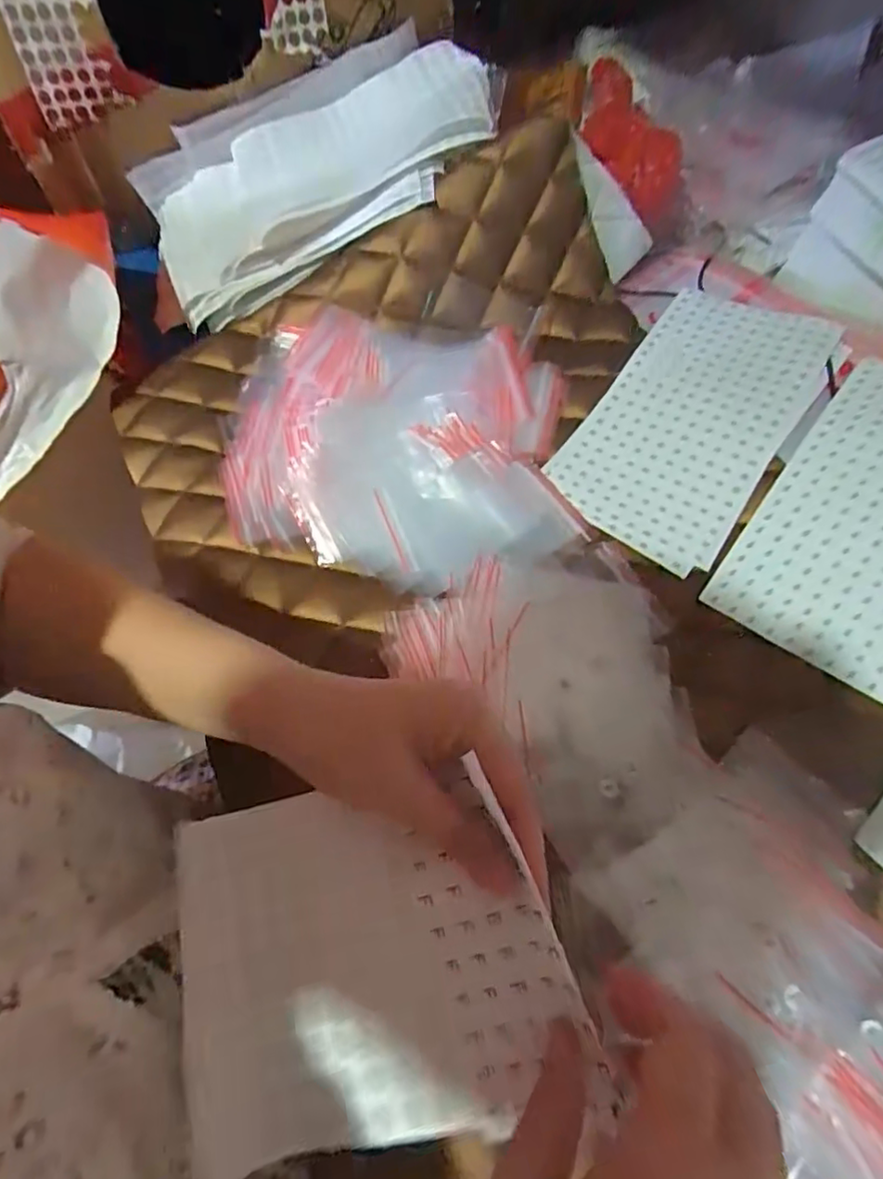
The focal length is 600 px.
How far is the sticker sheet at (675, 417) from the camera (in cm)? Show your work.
Edge pixels: (805, 315), (650, 560)
Actual size ≈ 21.3 cm
Apparent size = √((805 - 650)² + (560 - 315)²) = 290 px
Depth = focal length × actual size / apparent size = 600 × 21.3 / 290 = 44.1 cm
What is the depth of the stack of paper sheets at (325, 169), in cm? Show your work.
Edge pixels: (167, 274), (487, 72)
Actual size ≈ 32.1 cm
Apparent size = √((487 - 167)² + (274 - 72)²) = 378 px
Depth = focal length × actual size / apparent size = 600 × 32.1 / 378 = 51.0 cm
